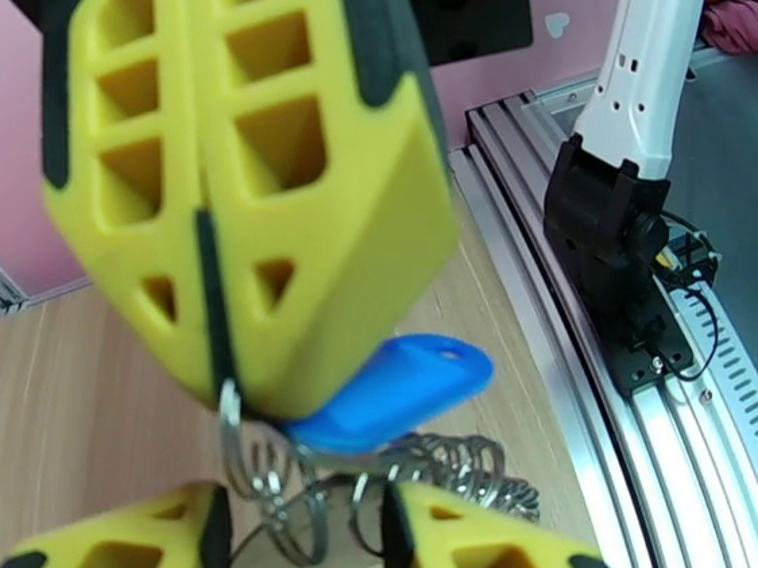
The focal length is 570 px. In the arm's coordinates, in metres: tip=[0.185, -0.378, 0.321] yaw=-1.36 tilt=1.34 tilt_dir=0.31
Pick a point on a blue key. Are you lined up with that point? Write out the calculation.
Blue key: pixel (394, 390)
Where the gripper would land if lowered straight down: (320, 504)
Offset right in the picture ≈ 0.020 m
Offset up in the picture ≈ 0.004 m
Picture right, in the arm's axes = (cos(yaw), sin(yaw)) = (cos(-1.36), sin(-1.36)) = (0.209, -0.978)
Picture up, in the arm's axes = (-sin(yaw), cos(yaw)) = (0.978, 0.209)
Move = offset right · picture right + offset up · picture up = 0.020 · (0.209, -0.978) + 0.004 · (0.978, 0.209) = (0.008, -0.019) m
New position = tip + move = (0.185, -0.378) + (0.008, -0.019) = (0.193, -0.397) m
Distance to move = √(0.008² + (-0.019)²) = 0.021 m
Lined up (within 0.02 m)? 0.021 ≥ 0.02, so no
